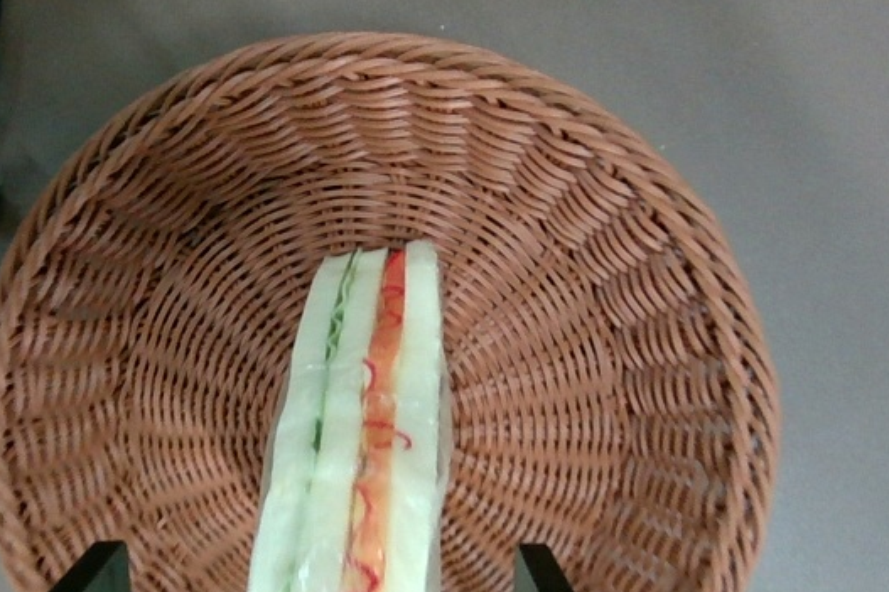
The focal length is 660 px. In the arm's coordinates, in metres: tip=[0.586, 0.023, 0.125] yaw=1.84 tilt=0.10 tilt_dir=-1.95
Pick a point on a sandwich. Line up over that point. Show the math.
Sandwich: at (353, 469)
Spot straight below the gripper: (334, 530)
Gap right in the image ≈ 0.004 m
Gap up in the image ≈ 0.013 m
Image right, in the arm's axes = (cos(yaw), sin(yaw)) = (cos(1.84), sin(1.84)) = (-0.266, 0.964)
Image up, in the arm's axes = (-sin(yaw), cos(yaw)) = (-0.964, -0.266)
Move = gap right * image right + gap up * image up = 0.004 * (-0.266, 0.964) + 0.013 * (-0.964, -0.266) = (-0.014, 0.000) m
New position = tip + move = (0.586, 0.023) + (-0.014, 0.000) = (0.572, 0.023) m
Distance to move = sqrt((-0.014)^2 + 0.000^2) = 0.014 m
Lined up before moving (within 0.02 m)? 0.014 < 0.02, so yes
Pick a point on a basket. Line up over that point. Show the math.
Basket: at (169, 184)
Spot straight below the gripper: (334, 530)
Gap right in the image ≈ -0.073 m
Gap up in the image ≈ 0.105 m
Image right, in the arm's axes = (cos(yaw), sin(yaw)) = (cos(1.84), sin(1.84)) = (-0.266, 0.964)
Image up, in the arm's axes = (-sin(yaw), cos(yaw)) = (-0.964, -0.266)
Move = gap right * image right + gap up * image up = -0.073 * (-0.266, 0.964) + 0.105 * (-0.964, -0.266) = (-0.082, -0.098) m
New position = tip + move = (0.586, 0.023) + (-0.082, -0.098) = (0.504, -0.075) m
Distance to move = sqrt((-0.082)^2 + (-0.098)^2) = 0.128 m
Lined up before moving (within 0.02 m)? 0.128 >= 0.02, so no
